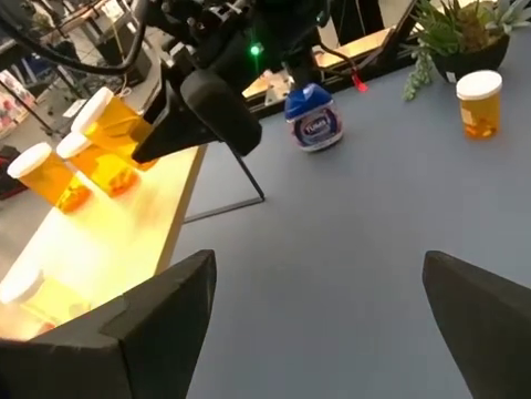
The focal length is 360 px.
Question: If the next step is grabbing the white cap at (480, 83), which way, left or right in the camera image, should the gripper head?
Answer: Right.

Question: Swiping on a touchscreen showing this image from the white cap at (480, 83) straight over to the blue bottle at (311, 110), would the swipe go right or left?
Answer: Left.

